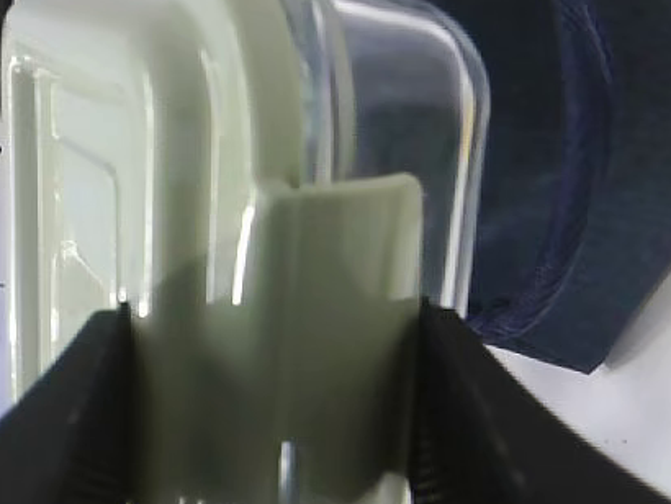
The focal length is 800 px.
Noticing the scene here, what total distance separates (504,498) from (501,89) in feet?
0.677

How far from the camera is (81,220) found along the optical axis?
0.408 ft

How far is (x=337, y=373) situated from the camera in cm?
9.9

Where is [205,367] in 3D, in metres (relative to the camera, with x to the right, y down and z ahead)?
(-0.016, 0.014, 0.100)

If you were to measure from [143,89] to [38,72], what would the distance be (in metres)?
0.040

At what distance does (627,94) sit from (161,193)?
22.6 cm

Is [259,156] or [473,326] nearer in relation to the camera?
[259,156]

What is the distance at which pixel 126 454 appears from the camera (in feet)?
0.331

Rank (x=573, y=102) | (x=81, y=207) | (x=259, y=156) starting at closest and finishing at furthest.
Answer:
(x=259, y=156) → (x=81, y=207) → (x=573, y=102)

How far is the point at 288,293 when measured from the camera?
0.094m

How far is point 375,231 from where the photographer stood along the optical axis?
3.82 inches

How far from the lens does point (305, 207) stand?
9.2 cm

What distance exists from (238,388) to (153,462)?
0.069 ft

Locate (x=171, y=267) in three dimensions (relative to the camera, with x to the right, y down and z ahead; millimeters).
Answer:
(-21, 2, 100)

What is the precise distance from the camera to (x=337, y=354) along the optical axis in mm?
99

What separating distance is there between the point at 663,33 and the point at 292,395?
0.769 feet

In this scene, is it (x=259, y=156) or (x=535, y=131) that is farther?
(x=535, y=131)

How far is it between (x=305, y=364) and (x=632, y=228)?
256 millimetres

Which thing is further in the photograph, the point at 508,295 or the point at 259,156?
the point at 508,295

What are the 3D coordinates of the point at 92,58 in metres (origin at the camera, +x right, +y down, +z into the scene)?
(-0.034, -0.027, 0.108)

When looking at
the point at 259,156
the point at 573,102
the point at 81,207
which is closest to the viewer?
the point at 259,156

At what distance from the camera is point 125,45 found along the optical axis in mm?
101

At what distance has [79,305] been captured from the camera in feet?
0.425
